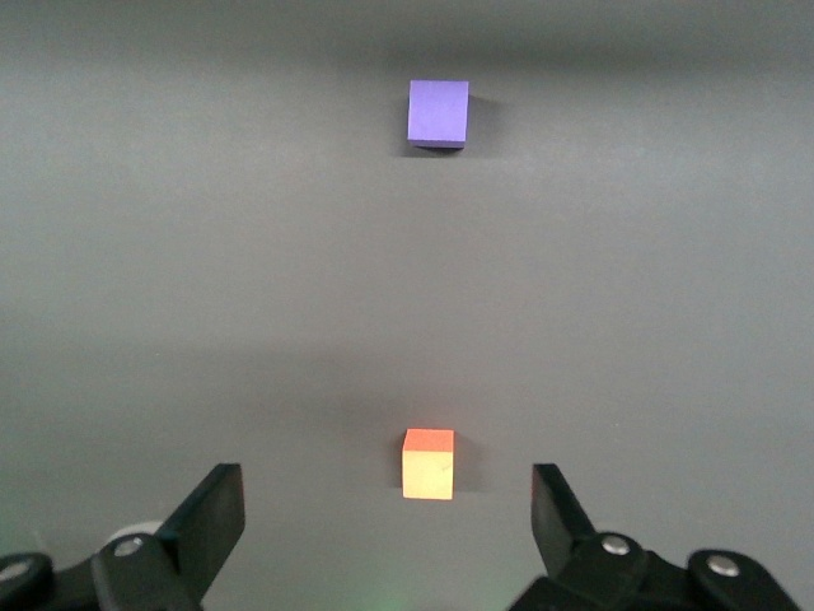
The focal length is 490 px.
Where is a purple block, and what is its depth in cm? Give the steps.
Location: (439, 102)
Edge pixels: (408, 112), (465, 115)
Size in pixels = √((465 − 408)² + (115 − 112)²) = 57 px
Physical size ≈ 6.0 cm
Distance = focal length × physical size / size in pixels = 490 × 6.0 / 57 = 51.6 cm
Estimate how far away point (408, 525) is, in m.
0.671
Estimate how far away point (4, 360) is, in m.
0.683
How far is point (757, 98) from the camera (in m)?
0.532
